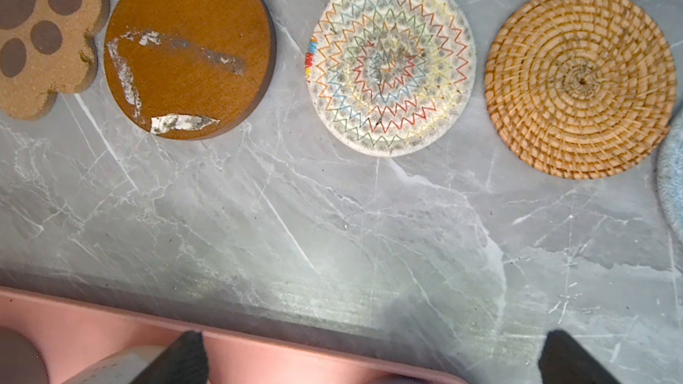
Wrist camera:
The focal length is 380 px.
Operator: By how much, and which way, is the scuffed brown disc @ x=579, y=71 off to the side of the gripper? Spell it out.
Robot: right by twelve centimetres
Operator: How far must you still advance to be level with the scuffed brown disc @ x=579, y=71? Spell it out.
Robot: fifteen centimetres
